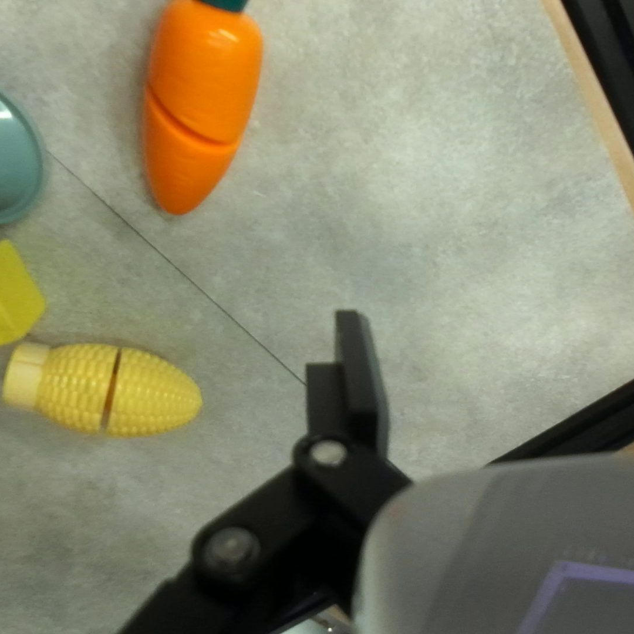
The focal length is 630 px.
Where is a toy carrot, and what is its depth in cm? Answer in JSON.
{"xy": [206, 56], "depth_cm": 18.5}
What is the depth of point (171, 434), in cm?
30.9
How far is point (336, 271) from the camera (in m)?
0.268
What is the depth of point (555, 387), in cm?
32.4
